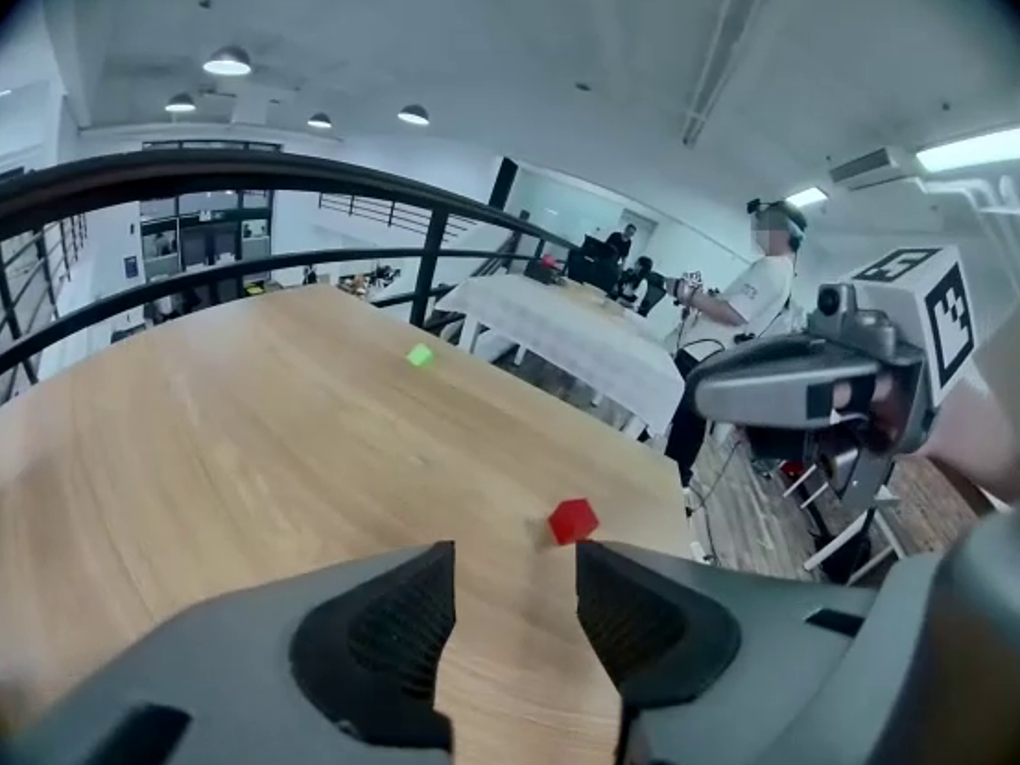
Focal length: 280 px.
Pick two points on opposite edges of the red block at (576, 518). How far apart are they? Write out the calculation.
Physical size ≈ 4.2 cm
Endpoints: (552, 531), (593, 510)
Size in the image = √((593 - 552)² + (531 - 510)²) = 46 px
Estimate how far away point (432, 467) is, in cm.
26.0
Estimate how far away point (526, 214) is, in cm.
499.1
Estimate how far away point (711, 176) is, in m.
3.181
